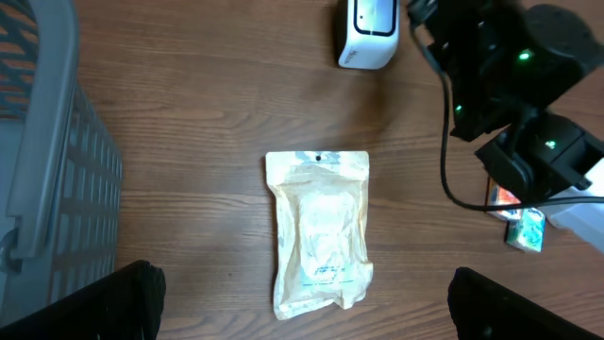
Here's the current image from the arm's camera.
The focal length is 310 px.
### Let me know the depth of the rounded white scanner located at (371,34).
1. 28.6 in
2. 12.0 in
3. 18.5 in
3

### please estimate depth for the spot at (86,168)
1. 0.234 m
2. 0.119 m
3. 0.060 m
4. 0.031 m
1

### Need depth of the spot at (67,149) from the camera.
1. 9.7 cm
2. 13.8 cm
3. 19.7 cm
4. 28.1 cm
3

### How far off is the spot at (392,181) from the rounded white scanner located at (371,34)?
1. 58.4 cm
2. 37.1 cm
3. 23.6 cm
3

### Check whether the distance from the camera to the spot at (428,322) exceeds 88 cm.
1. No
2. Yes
1

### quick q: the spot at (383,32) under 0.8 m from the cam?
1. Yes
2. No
1

